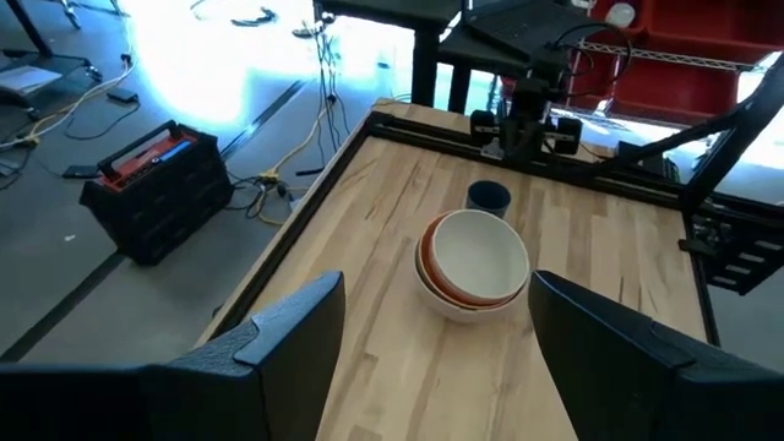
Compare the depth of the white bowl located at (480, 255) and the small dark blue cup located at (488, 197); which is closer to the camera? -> the white bowl
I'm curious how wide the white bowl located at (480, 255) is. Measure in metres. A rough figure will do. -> 0.16 m
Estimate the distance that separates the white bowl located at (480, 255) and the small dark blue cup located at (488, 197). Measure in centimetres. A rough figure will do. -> 15 cm
